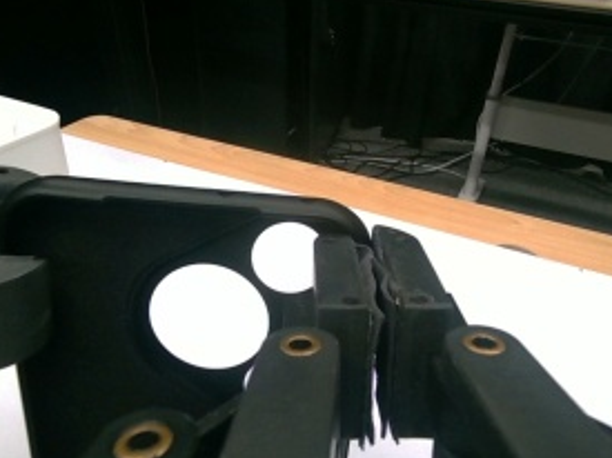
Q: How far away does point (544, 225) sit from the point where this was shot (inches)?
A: 18.1
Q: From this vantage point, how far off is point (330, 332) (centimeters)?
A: 7.6
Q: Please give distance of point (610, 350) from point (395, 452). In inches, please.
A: 6.5
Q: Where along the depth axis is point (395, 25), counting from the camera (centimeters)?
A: 192.8
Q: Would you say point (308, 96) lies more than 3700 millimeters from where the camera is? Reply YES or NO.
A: NO
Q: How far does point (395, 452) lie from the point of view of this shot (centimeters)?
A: 24.5
